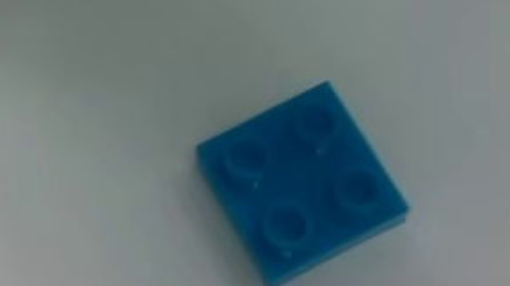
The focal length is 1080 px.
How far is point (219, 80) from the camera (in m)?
0.238
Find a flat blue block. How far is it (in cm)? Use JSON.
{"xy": [304, 183], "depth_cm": 21.8}
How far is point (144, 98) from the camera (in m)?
0.238
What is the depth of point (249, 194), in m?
0.218
